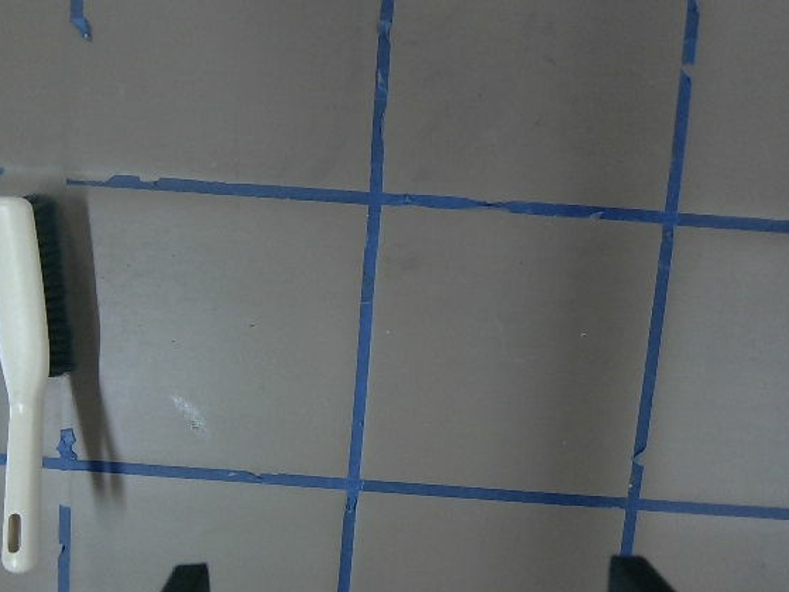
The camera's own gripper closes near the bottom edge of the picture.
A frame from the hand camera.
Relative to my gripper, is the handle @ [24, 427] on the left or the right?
Left
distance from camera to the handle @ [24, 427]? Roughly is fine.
494 millimetres
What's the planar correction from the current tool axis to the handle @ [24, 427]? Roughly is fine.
Left 262 millimetres and down 45 millimetres
